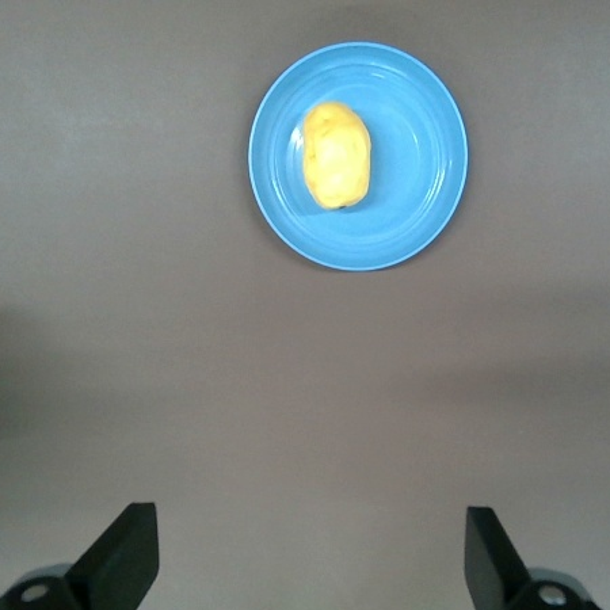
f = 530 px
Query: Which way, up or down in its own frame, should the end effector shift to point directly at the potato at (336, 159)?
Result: Up
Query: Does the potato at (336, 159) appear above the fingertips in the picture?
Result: Yes
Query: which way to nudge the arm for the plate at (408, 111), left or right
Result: Right
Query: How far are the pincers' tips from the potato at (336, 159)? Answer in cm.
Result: 35.1 cm
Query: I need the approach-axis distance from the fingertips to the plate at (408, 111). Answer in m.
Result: 0.346 m
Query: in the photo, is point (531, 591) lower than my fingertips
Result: Yes
